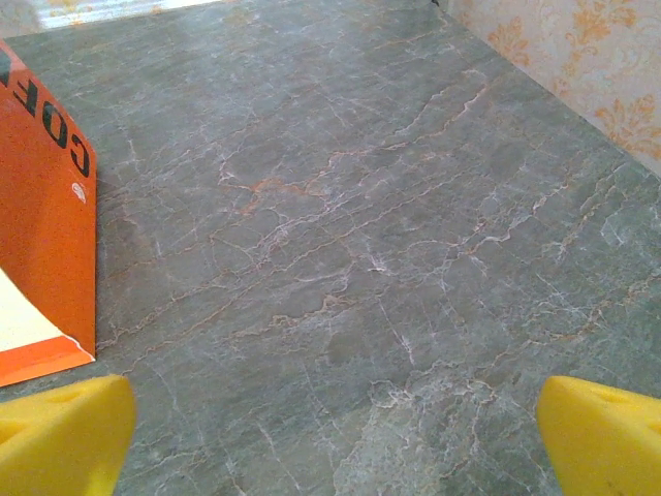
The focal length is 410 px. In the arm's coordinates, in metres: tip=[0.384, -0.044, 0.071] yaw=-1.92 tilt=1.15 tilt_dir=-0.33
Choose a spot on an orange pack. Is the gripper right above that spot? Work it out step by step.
Orange pack: pixel (46, 155)
Where the gripper would land: (344, 455)
Offset right in the picture ≈ -0.125 m
Offset up in the picture ≈ 0.107 m
Picture right, in the arm's axes = (cos(yaw), sin(yaw)) = (cos(-1.92), sin(-1.92)) = (-0.342, -0.940)
Picture up, in the arm's axes = (-sin(yaw), cos(yaw)) = (0.940, -0.342)
Move = offset right × picture right + offset up × picture up = -0.125 × (-0.342, -0.940) + 0.107 × (0.940, -0.342) = (0.143, 0.081) m
Goal = tip + move = (0.384, -0.044) + (0.143, 0.081) = (0.527, 0.037) m
Distance to move = √(0.143² + 0.081²) = 0.164 m
Lined up (within 0.02 m)? 0.164 ≥ 0.02, so no
